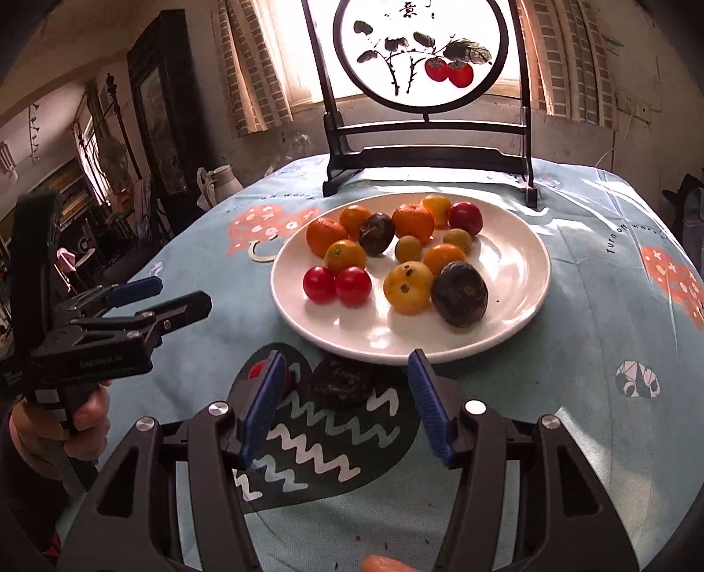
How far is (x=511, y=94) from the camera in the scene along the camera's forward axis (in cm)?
64.9

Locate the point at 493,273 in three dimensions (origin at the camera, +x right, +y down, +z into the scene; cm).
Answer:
(13.1, -1.2, 22.1)

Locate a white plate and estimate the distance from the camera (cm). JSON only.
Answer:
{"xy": [524, 282], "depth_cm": 19.2}

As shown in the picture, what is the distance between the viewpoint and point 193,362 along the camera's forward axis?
22.0 centimetres

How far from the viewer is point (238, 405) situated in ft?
0.247

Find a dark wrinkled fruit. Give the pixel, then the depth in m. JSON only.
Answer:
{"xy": [341, 383], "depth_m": 0.163}

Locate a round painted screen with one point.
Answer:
[420,49]

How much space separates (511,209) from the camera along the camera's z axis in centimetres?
31.9

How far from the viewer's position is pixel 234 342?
23.1 centimetres

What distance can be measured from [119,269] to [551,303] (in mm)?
2110

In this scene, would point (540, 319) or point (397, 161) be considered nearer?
point (540, 319)

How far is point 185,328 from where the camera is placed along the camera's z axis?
25.6cm

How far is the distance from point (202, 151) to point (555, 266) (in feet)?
5.532

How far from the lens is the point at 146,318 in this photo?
112 millimetres

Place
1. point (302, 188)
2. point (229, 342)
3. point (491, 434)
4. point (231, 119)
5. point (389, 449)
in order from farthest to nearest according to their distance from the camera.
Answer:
1. point (231, 119)
2. point (302, 188)
3. point (229, 342)
4. point (389, 449)
5. point (491, 434)

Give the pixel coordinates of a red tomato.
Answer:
(258,370)

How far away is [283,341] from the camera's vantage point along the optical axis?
0.722 ft

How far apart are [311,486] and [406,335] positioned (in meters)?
0.124

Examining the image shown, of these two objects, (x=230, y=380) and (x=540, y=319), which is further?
(x=230, y=380)

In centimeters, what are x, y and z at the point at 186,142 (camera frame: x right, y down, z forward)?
(-90.6, -80.7, 115.4)

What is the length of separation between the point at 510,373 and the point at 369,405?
0.323ft
